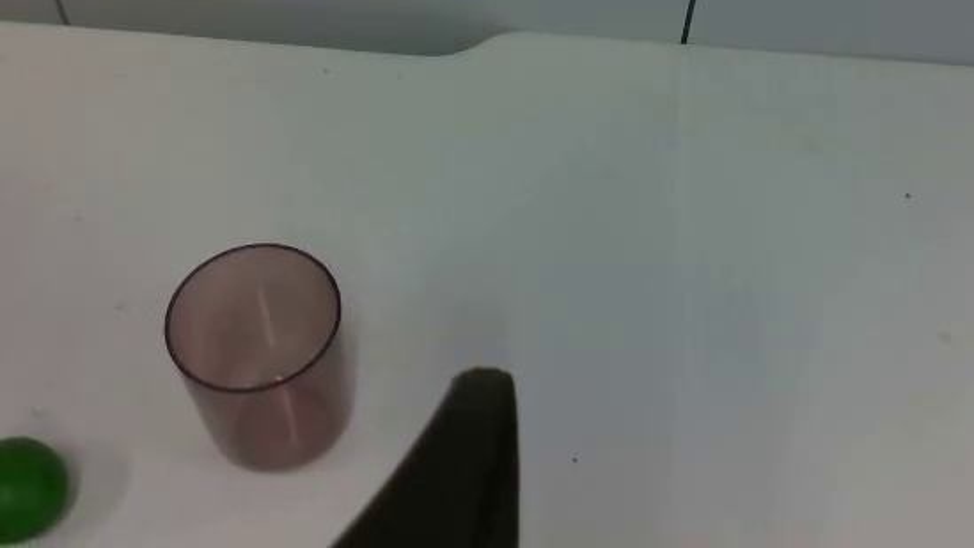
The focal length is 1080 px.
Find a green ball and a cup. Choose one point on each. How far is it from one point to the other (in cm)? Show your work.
Green ball: at (32, 472), depth: about 46.0 cm
Cup: at (254, 344), depth: about 50.6 cm
Gap across the image: about 9.1 cm
Depth gap = 50.6 - 46.0 = 4.6 cm
Distance = sqrt(gap across the image^2 + depth gap^2) = sqrt(9.1^2 + 4.6^2) = 10.2 cm
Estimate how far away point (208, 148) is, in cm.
63.1
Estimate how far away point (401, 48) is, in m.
0.731
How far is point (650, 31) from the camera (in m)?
0.709
